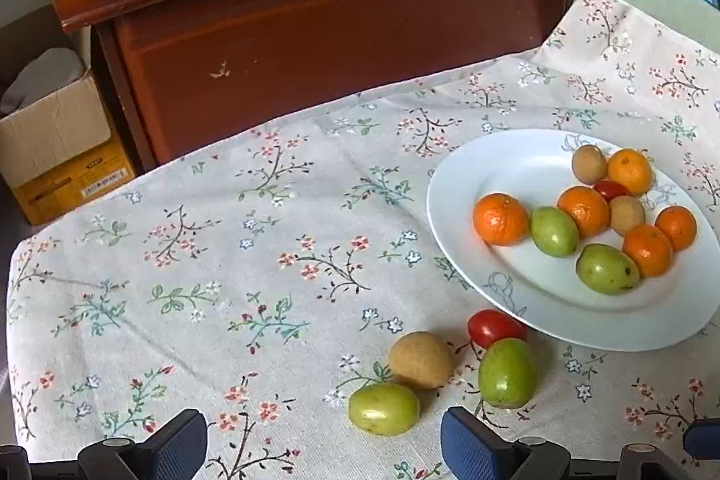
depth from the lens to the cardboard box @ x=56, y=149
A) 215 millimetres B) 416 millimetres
B
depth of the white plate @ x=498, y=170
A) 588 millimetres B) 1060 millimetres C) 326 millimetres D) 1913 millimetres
C
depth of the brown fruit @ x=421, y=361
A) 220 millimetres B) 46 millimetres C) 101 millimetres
A
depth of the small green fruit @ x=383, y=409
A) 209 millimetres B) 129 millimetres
A
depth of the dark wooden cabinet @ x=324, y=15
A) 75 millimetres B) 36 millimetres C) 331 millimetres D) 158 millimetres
C
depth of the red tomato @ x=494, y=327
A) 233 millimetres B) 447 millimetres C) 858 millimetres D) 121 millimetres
A
